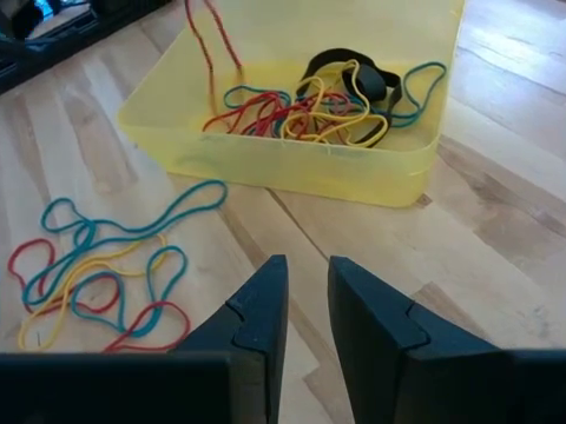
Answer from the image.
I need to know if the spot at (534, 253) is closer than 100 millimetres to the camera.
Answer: No.
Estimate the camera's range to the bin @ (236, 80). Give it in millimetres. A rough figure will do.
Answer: Approx. 415 millimetres.
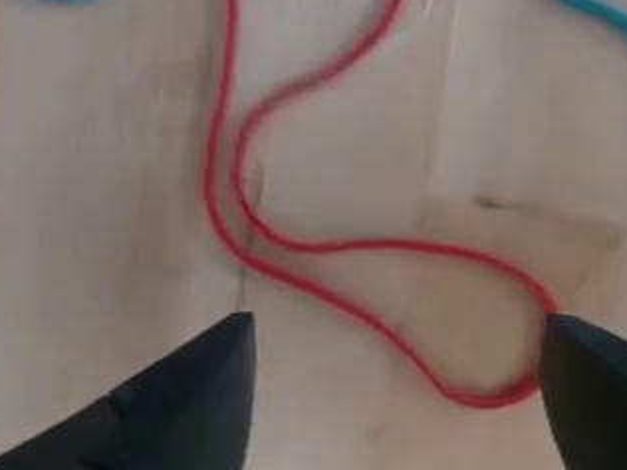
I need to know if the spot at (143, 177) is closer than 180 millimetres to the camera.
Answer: Yes.
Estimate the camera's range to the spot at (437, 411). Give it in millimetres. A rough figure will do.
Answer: Approx. 135 millimetres.
